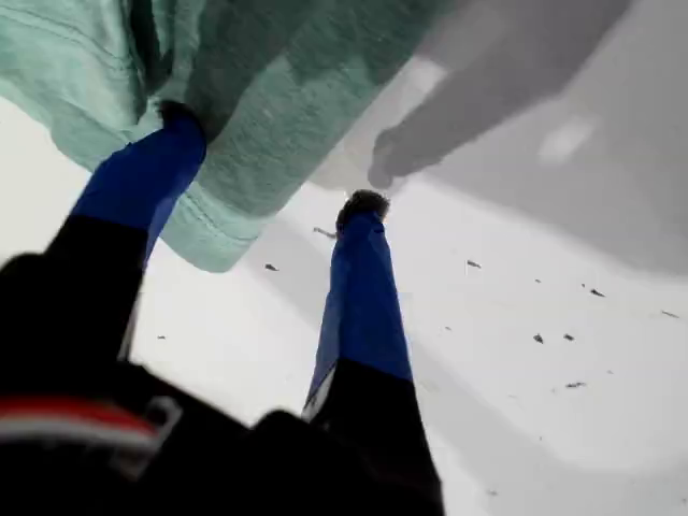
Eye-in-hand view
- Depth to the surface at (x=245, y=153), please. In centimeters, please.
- 15.6 cm
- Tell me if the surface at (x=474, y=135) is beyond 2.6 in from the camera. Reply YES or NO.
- YES
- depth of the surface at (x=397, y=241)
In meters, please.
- 0.175 m
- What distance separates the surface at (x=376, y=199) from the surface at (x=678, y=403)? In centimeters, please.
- 12.8 cm
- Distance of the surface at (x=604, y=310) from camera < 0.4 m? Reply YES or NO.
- YES
